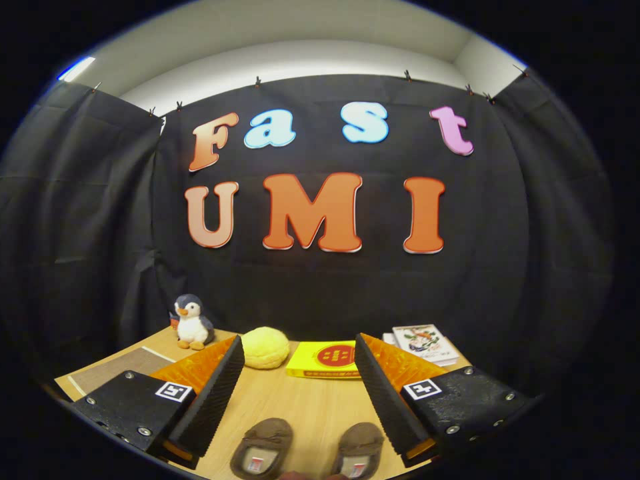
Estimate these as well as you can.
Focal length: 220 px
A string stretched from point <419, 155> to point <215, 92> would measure 118.4 centimetres.
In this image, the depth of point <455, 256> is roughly 70.8 centimetres.
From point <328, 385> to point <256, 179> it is 86.1 centimetres.
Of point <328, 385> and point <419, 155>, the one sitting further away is point <419, 155>.
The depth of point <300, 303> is 80.5 centimetres.
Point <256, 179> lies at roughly 83.8 centimetres from the camera.
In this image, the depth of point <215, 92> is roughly 89.9 centimetres.
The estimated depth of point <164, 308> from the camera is 91.5 centimetres.
